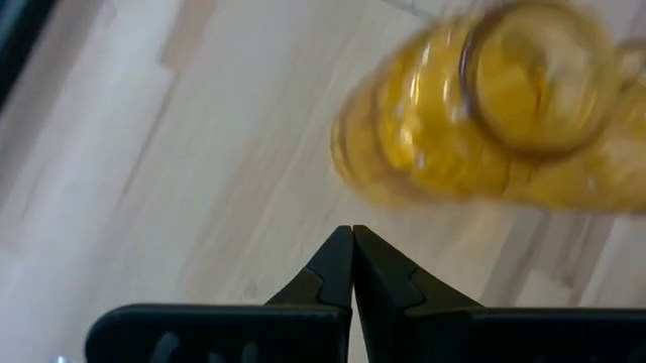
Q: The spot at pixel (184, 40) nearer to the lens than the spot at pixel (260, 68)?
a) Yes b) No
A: b)
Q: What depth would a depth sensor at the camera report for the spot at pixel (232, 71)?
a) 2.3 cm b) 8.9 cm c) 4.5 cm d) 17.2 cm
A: d)
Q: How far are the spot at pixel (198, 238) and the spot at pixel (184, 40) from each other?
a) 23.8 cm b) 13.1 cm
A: b)
